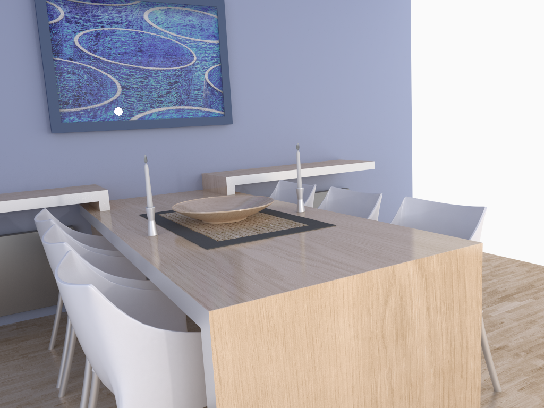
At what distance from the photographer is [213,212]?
2.04 m

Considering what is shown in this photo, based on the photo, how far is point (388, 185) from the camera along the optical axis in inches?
177

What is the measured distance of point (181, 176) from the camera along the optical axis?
11.4 ft

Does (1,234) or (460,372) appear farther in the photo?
(1,234)

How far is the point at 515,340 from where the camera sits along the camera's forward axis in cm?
242

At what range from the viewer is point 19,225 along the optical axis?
9.84ft

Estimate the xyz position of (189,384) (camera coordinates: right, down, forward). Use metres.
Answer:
(-0.23, 0.50, 1.30)

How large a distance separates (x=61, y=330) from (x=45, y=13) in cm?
194

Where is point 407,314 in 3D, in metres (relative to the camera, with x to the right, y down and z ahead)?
(0.42, 0.35, 1.47)

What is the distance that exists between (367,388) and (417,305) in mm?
299

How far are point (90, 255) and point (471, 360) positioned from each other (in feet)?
5.30

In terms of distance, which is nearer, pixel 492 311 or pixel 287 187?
pixel 492 311

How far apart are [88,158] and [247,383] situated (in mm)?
2396

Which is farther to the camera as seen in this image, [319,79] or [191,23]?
[319,79]

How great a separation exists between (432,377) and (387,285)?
0.41 metres

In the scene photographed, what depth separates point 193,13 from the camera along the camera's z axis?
3323 millimetres

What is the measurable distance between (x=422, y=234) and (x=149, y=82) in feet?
7.31

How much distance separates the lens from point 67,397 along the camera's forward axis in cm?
212

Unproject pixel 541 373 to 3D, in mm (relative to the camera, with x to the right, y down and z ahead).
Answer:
(1200, 755, 2097)

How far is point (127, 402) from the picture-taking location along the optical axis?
48.2 inches

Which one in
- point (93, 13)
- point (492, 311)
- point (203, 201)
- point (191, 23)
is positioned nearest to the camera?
point (203, 201)

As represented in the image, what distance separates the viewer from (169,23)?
10.7 ft

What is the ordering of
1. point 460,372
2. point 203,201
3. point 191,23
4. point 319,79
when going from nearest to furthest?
point 460,372 < point 203,201 < point 191,23 < point 319,79
